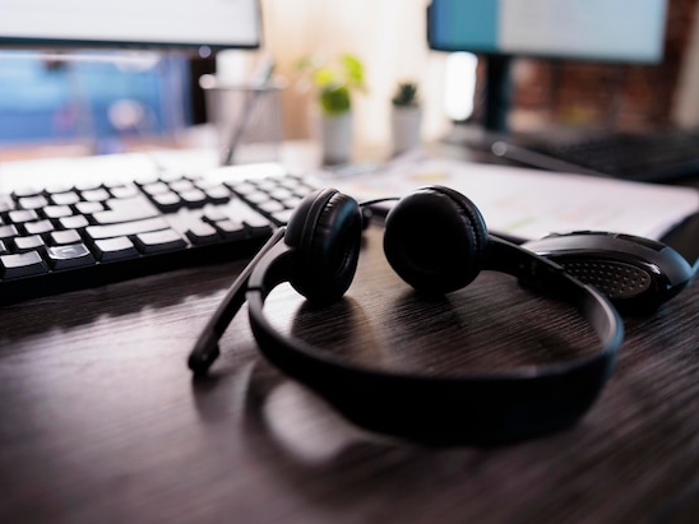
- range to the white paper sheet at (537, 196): 59.2 centimetres
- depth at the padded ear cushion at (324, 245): 37.2 centimetres
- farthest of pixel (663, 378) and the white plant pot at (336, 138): the white plant pot at (336, 138)
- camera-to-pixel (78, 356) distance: 35.7 centimetres
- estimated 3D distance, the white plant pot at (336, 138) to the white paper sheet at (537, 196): 30.2 centimetres
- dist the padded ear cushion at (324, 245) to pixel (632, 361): 15.6 centimetres
